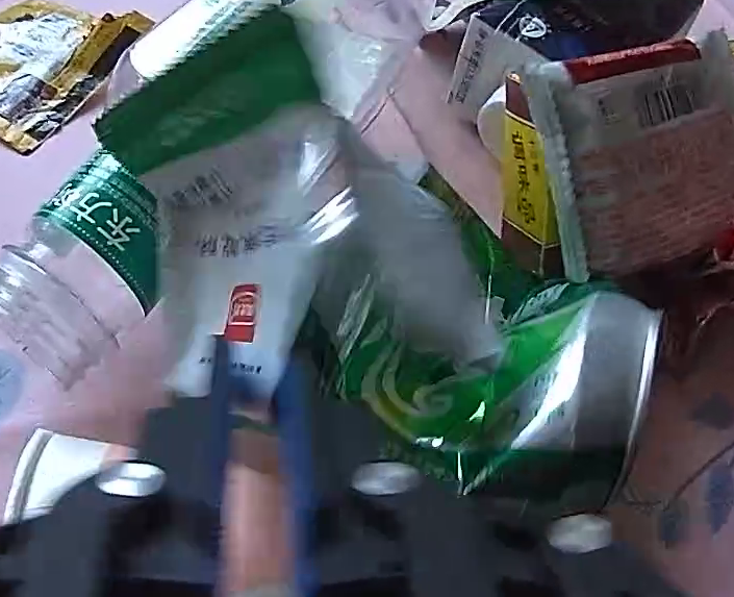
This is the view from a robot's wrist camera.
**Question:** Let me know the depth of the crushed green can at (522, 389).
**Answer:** 135 millimetres

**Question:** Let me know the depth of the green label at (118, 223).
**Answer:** 146 millimetres

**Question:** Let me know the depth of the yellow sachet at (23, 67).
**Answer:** 238 millimetres

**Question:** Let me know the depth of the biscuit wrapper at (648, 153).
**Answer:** 158 millimetres

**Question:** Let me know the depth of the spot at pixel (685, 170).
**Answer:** 164 millimetres

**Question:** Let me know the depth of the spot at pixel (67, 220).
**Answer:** 143 millimetres

